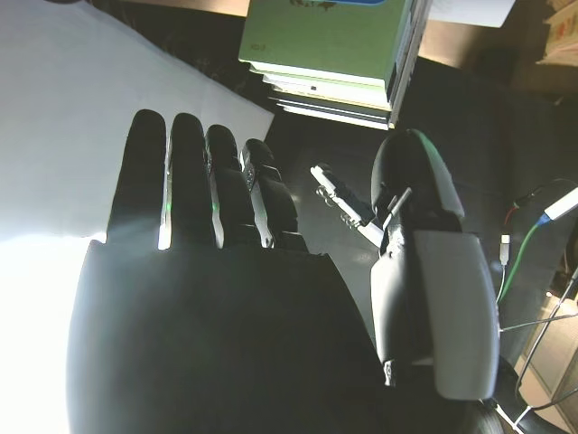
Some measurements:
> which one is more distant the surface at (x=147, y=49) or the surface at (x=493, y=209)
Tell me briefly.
Farther: the surface at (x=493, y=209)
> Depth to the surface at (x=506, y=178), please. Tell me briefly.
Looks like 30.3 in.
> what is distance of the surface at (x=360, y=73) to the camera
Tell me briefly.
10.4 in from the camera.
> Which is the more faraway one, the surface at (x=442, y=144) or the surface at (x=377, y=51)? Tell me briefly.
The surface at (x=442, y=144), by depth.
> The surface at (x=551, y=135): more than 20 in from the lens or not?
Yep.
